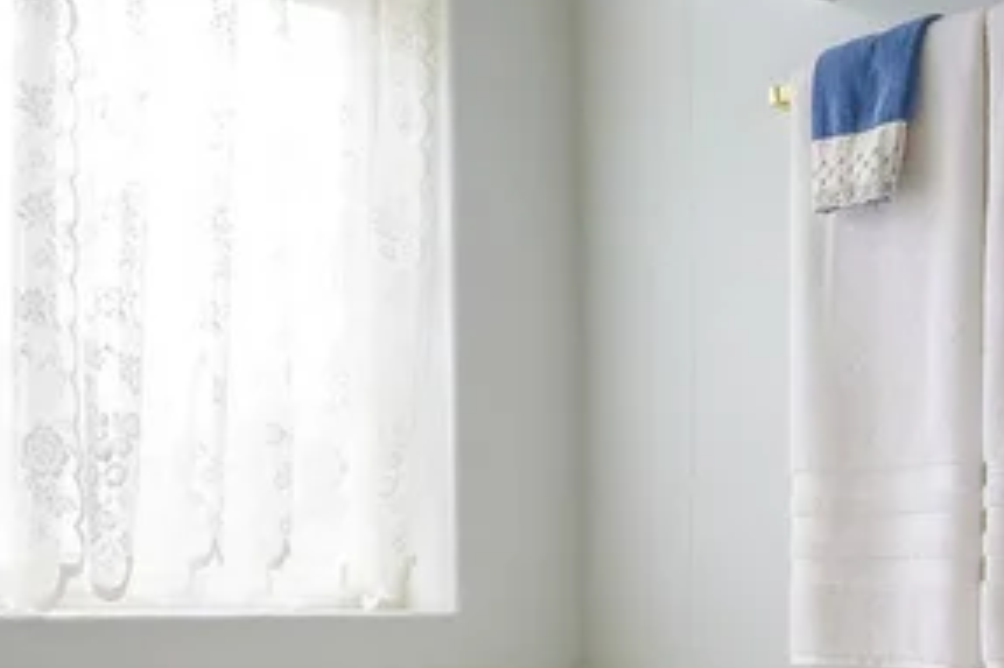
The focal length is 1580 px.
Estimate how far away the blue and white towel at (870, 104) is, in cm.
180.8
